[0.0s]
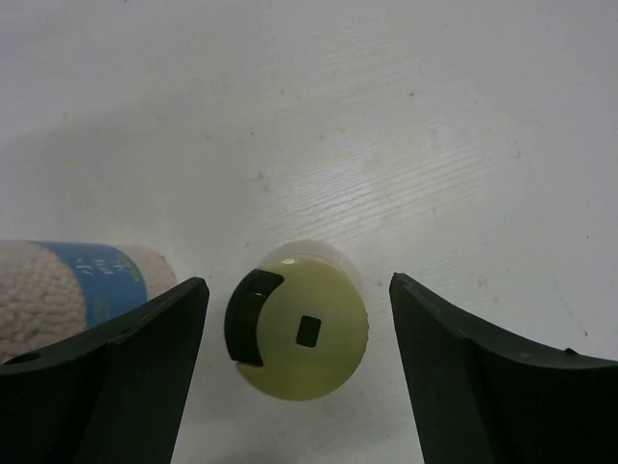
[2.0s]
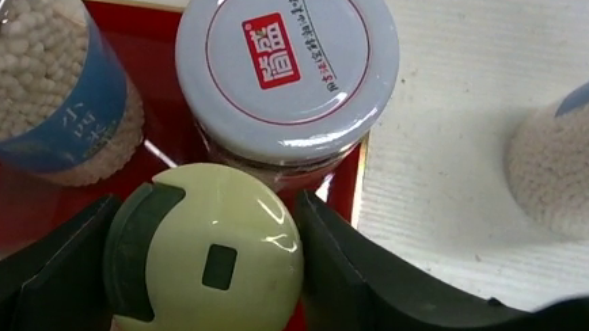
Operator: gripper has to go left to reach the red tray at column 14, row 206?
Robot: yes
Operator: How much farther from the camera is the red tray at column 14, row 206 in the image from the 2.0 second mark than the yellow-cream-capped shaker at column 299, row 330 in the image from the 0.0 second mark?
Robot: 11.5 cm
